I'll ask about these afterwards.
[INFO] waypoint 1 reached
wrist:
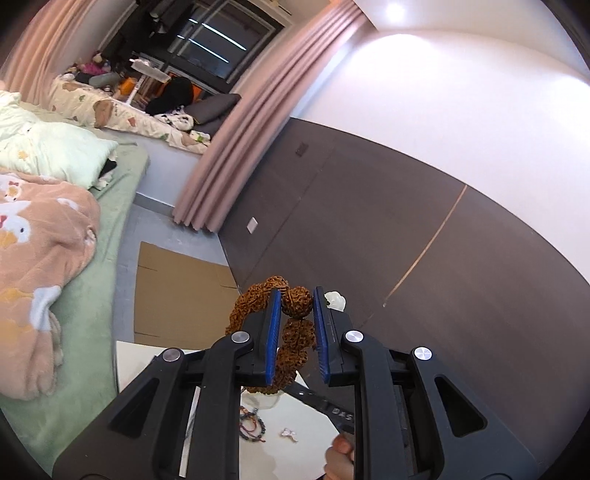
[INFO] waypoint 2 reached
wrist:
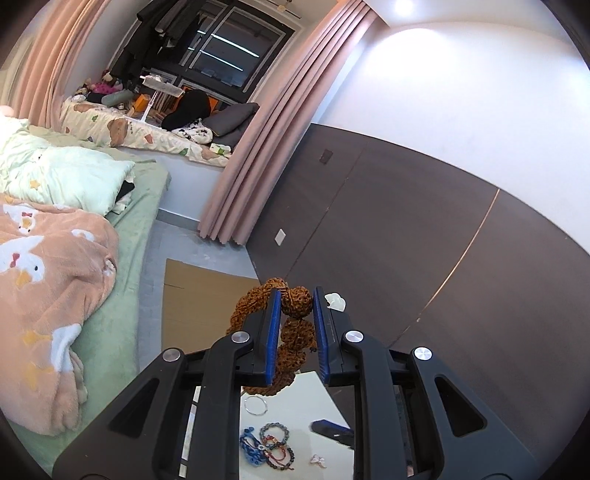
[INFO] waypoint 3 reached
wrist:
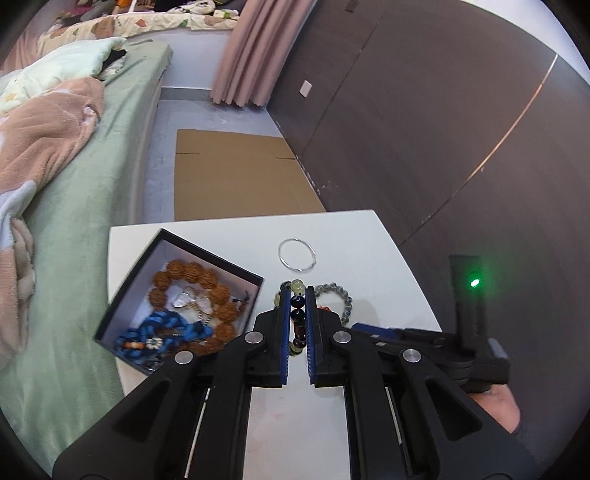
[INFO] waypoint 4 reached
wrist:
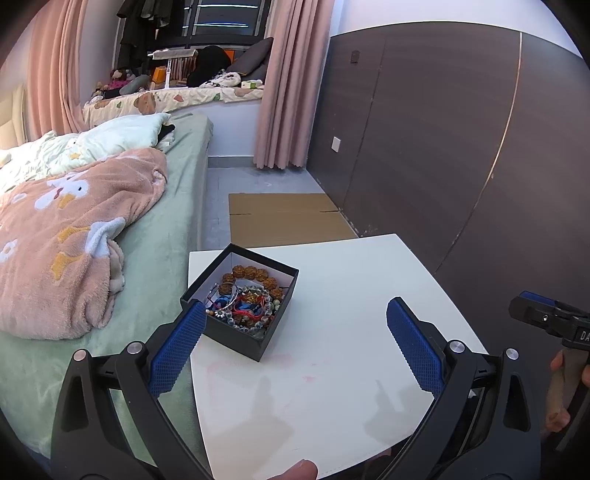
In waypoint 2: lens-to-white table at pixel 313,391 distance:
48 centimetres
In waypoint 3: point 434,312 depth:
65 centimetres
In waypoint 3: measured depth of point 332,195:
107 centimetres
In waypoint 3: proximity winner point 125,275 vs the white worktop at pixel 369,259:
point 125,275
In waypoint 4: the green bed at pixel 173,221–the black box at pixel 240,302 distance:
27 centimetres
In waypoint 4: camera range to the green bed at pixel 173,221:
43 centimetres
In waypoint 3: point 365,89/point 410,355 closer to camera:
point 410,355
